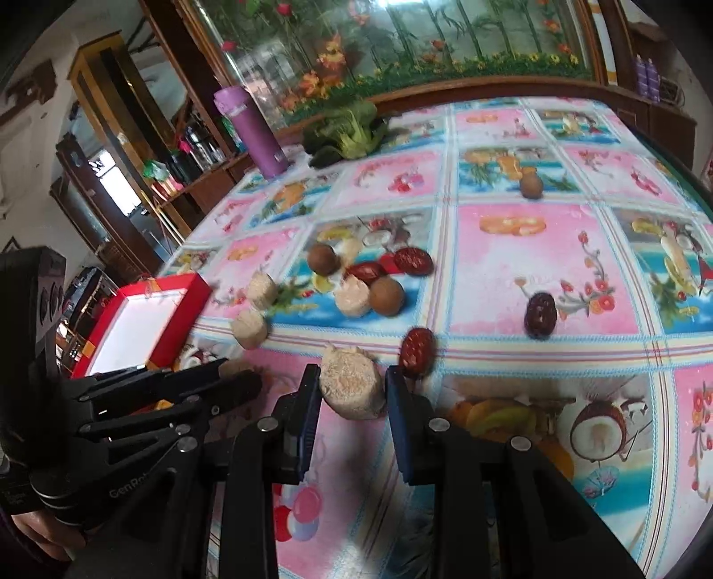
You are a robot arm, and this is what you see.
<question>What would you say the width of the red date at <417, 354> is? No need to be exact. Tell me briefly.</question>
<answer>I'd estimate 2 centimetres.</answer>
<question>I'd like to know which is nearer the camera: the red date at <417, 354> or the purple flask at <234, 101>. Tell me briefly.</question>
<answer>The red date, I think.</answer>
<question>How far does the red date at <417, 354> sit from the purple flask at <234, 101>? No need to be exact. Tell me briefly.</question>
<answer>It comes to 54 centimetres.</answer>
